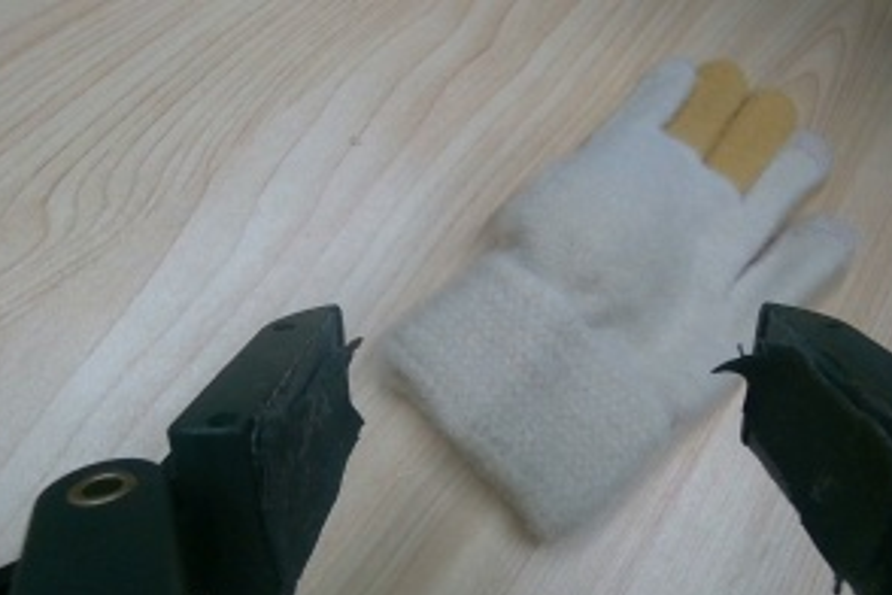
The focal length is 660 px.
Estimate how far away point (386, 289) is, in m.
0.20
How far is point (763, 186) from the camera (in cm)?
23.6
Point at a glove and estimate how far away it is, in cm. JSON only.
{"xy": [553, 359], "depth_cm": 18.4}
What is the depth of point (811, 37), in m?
0.30
